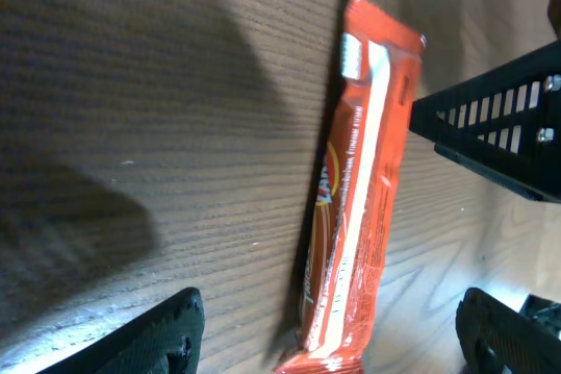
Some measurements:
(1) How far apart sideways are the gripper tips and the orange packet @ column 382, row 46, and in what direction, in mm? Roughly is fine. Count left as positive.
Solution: -26
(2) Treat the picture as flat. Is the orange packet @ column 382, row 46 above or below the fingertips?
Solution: above
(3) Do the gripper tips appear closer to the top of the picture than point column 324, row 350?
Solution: yes
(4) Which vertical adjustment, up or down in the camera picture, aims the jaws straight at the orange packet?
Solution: up
